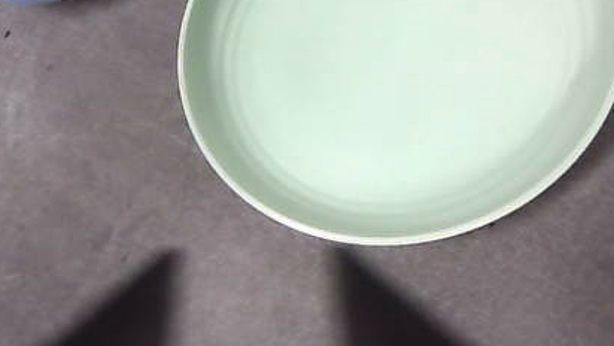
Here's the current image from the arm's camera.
Query: How far forward along the tool axis does the green plate @ (407, 27) sit relative to the gripper's fingertips?
Result: 21.0 centimetres
Query: Which way, and how far, should the hand shift sideways to be centered on the green plate @ (407, 27)?
Result: 7.4 centimetres right
